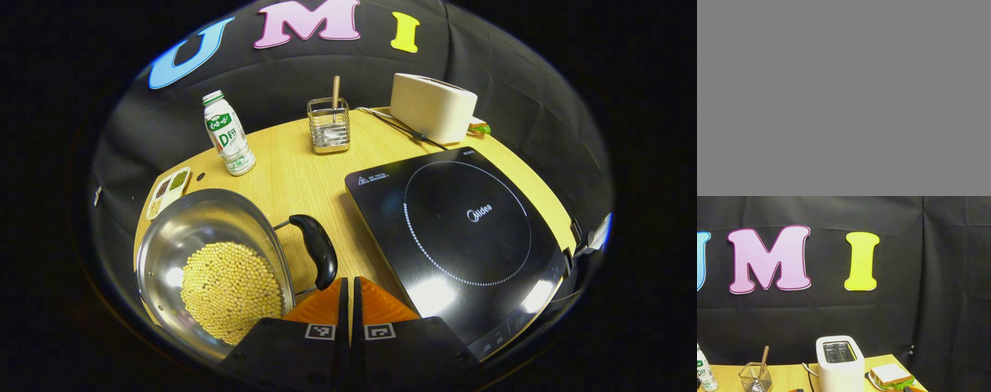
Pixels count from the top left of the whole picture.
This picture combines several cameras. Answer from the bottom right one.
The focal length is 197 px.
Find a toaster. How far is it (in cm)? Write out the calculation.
Location: (840, 370)
Opposite edges: (818, 371), (865, 368)
Apparent size = √((865 − 818)² + (371 − 368)²) = 47 px
Physical size ≈ 12.2 cm
Depth = focal length × physical size / apparent size = 197 × 12.2 / 47 = 51.1 cm
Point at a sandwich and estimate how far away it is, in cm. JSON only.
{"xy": [891, 375], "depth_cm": 58.9}
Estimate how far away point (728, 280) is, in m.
0.748
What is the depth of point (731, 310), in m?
0.775
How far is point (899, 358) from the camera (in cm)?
113.6
